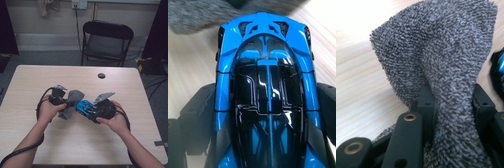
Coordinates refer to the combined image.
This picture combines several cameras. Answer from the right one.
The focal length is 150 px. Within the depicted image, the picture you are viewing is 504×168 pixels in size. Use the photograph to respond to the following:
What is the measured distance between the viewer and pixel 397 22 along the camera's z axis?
0.317 feet

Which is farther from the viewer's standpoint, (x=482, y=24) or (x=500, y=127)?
(x=482, y=24)

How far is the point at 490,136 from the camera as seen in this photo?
2.59 inches

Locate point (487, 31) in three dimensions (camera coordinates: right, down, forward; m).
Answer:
(0.040, -0.031, 0.087)

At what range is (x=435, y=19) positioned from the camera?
0.294 feet

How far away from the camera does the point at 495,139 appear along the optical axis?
61mm

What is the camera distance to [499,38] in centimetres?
25.5

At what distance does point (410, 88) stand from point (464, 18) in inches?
2.19

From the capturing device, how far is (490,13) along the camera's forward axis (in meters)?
0.089

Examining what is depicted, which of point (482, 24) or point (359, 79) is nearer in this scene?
point (482, 24)

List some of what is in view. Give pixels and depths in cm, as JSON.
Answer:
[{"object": "grey terry cloth", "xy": [444, 59], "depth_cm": 8.2}]

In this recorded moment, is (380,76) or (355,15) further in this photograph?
(355,15)

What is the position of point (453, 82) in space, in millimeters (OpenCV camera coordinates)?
(17, -1, 75)

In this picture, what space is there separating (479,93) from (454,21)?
0.043 meters

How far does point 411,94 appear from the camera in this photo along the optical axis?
10.6 cm

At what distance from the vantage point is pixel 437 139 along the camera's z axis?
6.8cm

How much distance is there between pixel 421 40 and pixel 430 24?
0.011 m
